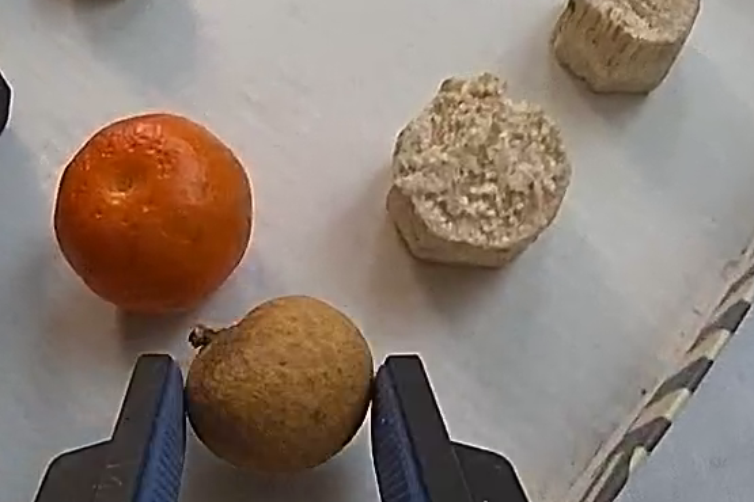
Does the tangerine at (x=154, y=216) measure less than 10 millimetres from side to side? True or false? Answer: false
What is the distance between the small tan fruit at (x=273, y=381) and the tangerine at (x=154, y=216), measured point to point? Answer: 33 millimetres
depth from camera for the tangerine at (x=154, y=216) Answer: 131 millimetres
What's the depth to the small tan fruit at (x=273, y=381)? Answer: 115 millimetres
